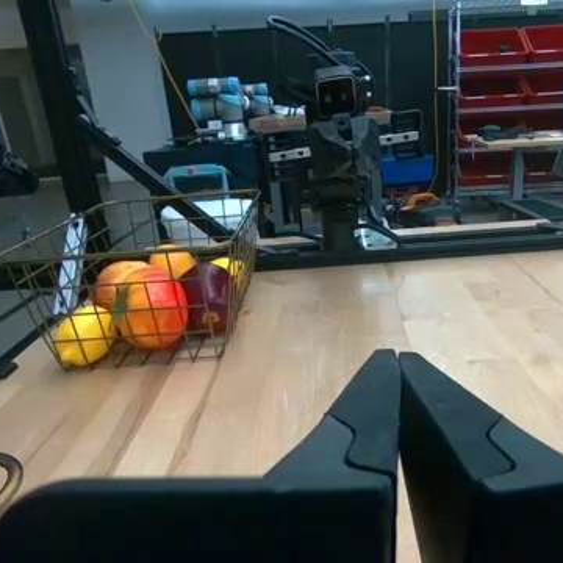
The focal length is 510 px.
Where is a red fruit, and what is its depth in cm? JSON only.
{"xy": [205, 282], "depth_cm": 53.5}
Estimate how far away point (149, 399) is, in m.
0.44
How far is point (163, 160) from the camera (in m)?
2.50
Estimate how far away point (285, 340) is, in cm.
53.7
